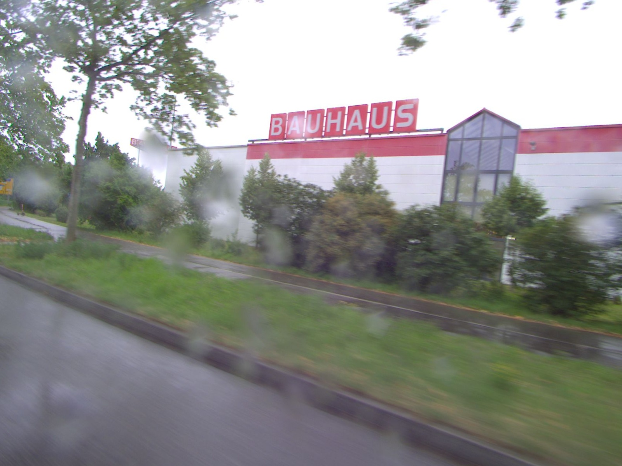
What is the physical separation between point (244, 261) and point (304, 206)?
10.8 feet

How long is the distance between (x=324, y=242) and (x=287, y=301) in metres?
6.29

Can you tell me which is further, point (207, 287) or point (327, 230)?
point (327, 230)

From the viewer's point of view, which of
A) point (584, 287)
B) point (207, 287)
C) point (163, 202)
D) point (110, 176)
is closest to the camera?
point (207, 287)

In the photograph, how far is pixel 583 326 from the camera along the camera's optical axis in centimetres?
932

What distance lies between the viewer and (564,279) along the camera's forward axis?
979 cm

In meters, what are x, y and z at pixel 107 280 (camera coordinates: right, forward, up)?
(-3.89, 7.35, -0.88)

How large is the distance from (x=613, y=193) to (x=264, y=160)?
2097 centimetres

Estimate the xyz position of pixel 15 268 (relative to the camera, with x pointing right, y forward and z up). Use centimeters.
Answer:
(-636, 833, -73)

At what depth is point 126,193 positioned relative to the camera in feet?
77.6

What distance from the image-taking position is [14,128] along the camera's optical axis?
2122cm

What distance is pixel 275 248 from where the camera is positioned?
1541 cm

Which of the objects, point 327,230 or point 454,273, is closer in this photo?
point 454,273

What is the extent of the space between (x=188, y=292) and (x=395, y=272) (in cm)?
754

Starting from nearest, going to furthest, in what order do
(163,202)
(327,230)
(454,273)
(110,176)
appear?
(454,273)
(327,230)
(163,202)
(110,176)

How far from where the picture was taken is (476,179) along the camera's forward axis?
24.1 metres

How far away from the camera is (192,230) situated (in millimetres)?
19351

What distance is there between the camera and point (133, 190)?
77.6 ft

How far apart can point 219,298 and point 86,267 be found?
365cm

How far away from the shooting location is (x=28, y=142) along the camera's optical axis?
20606 millimetres

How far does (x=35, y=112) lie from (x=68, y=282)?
18.7 meters

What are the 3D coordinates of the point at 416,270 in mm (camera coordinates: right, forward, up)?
(3189, 11583, -1106)

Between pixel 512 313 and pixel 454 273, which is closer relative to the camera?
pixel 512 313
